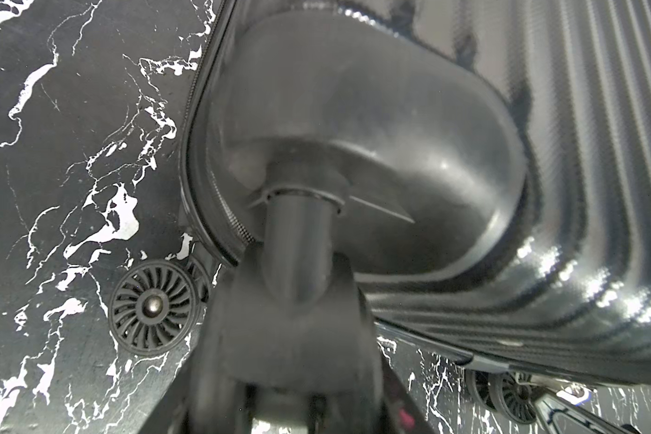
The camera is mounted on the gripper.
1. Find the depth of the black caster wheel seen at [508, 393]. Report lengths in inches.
11.5
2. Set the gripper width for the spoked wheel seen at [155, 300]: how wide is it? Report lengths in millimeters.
58
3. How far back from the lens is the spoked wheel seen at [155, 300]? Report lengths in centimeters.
22.3
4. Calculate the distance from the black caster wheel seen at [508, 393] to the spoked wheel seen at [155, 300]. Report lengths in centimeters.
32.7
